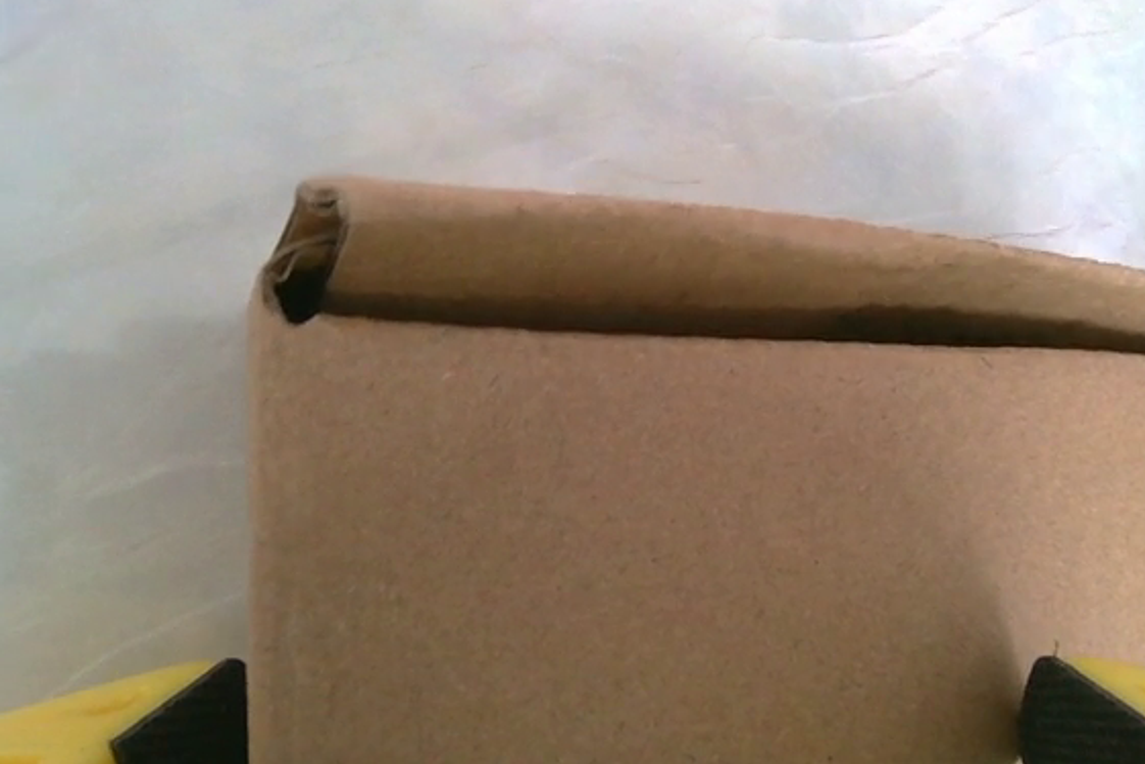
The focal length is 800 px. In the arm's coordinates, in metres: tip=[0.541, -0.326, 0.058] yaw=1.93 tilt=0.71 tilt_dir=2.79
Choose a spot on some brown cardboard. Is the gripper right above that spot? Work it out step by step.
Brown cardboard: pixel (662, 585)
Spot straight below the gripper: (636, 702)
Gap right in the image ≈ -0.003 m
Gap up in the image ≈ 0.015 m
Image right, in the arm's axes = (cos(yaw), sin(yaw)) = (cos(1.93), sin(1.93)) = (-0.352, 0.936)
Image up, in the arm's axes = (-sin(yaw), cos(yaw)) = (-0.936, -0.352)
Move = gap right · image right + gap up · image up = -0.003 · (-0.352, 0.936) + 0.015 · (-0.936, -0.352) = (-0.013, -0.008) m
Target = tip + move = (0.541, -0.326) + (-0.013, -0.008) = (0.528, -0.334) m
Length of the move = √((-0.013)² + (-0.008)²) = 0.015 m
Lined up (within 0.02 m)? 0.015 < 0.02, so yes
